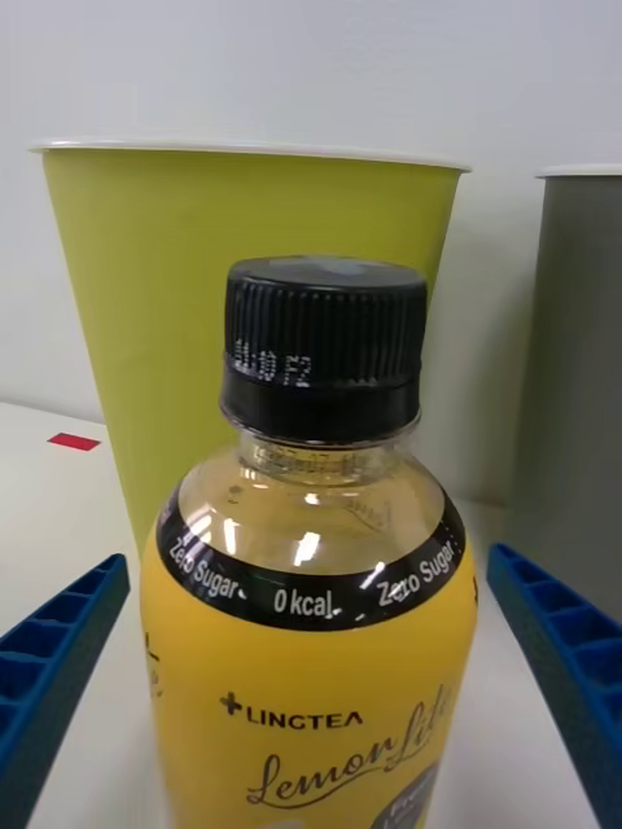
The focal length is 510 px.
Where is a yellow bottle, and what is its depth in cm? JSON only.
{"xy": [311, 617], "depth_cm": 7.1}
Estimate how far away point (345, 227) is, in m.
0.175
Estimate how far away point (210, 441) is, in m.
0.222
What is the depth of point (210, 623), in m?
0.074
